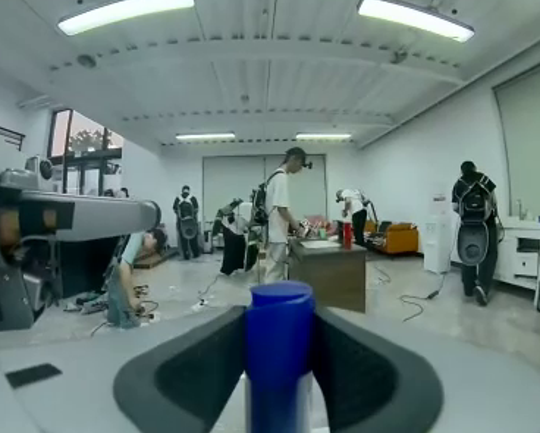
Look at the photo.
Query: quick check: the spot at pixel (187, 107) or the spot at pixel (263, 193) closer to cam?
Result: the spot at pixel (263, 193)
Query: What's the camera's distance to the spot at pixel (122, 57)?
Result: 199 centimetres
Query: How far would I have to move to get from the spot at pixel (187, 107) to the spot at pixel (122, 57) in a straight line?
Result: 177 centimetres
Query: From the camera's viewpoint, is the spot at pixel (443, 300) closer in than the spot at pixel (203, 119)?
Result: yes
